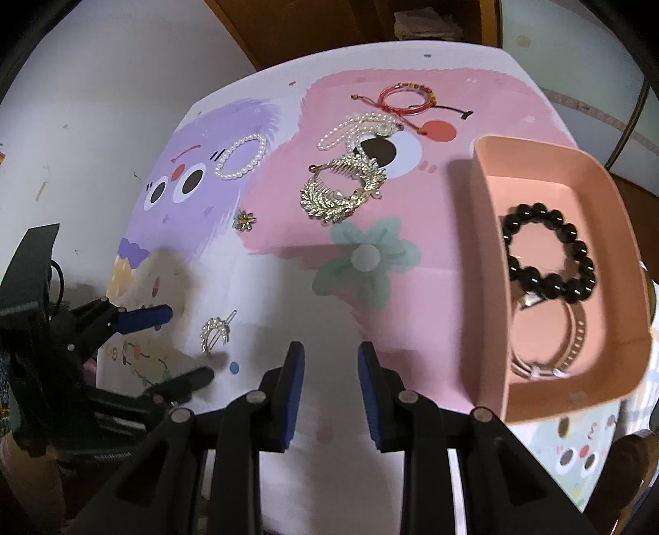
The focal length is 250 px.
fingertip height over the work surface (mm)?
39 mm.

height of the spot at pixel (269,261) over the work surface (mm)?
0 mm.

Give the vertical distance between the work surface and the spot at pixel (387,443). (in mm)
90 mm.

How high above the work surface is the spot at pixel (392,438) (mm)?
90 mm.

